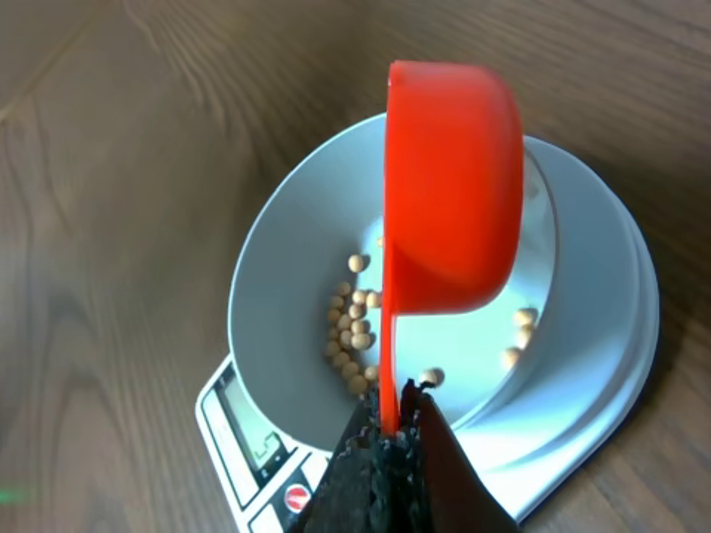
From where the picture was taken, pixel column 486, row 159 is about 0.10 m away.
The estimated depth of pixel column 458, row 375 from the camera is 0.17 m.
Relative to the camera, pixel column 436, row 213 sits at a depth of 0.10 m.
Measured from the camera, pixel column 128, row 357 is 0.35 m away.
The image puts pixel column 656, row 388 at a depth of 0.17 m.
